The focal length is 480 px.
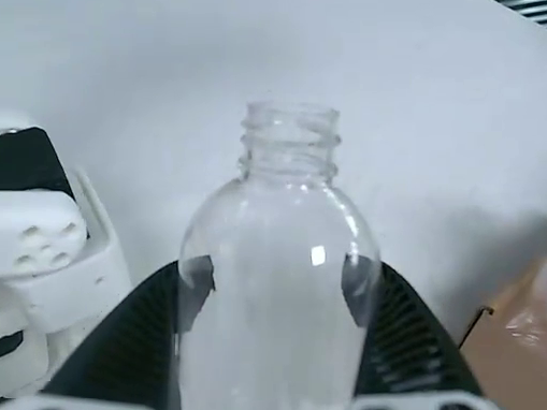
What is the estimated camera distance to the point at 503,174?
1.106ft

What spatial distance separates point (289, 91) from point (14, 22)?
10.41 inches

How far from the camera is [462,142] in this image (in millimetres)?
360

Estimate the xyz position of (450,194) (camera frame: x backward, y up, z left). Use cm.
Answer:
(-32.0, 0.7, -11.8)

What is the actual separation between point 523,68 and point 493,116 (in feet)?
0.313

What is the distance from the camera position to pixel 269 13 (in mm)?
489

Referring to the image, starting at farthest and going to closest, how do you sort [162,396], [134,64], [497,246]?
[134,64] > [497,246] > [162,396]

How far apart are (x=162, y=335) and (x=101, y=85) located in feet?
1.071

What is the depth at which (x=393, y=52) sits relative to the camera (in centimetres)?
44.9

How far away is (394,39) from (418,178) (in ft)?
0.657

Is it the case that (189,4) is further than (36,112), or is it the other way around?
(189,4)

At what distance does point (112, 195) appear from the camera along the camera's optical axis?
0.301 metres

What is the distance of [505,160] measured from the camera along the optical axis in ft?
1.141

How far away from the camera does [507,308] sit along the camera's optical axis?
21.2 cm

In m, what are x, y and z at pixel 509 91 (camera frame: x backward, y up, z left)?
(-0.412, 0.098, -0.204)

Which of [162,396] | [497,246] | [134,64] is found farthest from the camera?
[134,64]

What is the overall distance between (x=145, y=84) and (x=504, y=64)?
0.323 m

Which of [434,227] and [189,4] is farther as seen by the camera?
[189,4]

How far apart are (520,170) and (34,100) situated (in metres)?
0.356

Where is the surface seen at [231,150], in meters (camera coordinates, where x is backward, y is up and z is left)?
(-0.339, 0.038, 0.029)

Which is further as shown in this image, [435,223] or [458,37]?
[458,37]

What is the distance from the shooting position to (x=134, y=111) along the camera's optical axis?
0.362 meters

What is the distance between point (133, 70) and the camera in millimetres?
400
